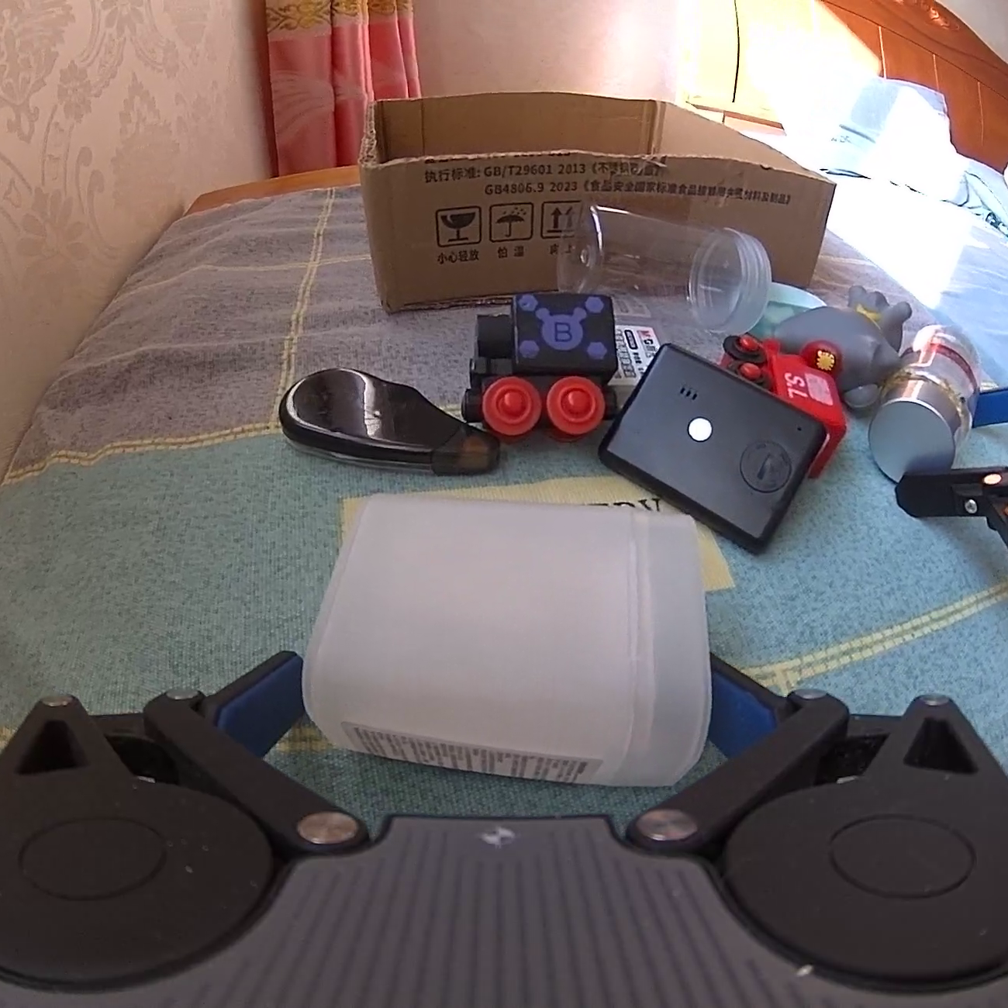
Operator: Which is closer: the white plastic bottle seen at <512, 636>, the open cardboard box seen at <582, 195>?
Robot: The white plastic bottle.
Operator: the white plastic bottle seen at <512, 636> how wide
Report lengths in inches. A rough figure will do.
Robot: 3 in.
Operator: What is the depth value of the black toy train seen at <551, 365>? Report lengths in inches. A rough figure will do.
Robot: 7 in.
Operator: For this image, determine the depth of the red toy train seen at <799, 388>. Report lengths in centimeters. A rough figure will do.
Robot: 19 cm.
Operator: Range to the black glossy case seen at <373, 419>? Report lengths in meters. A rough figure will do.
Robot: 0.20 m.
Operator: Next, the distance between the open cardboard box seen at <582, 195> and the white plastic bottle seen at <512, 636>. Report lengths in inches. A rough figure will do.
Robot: 8 in.
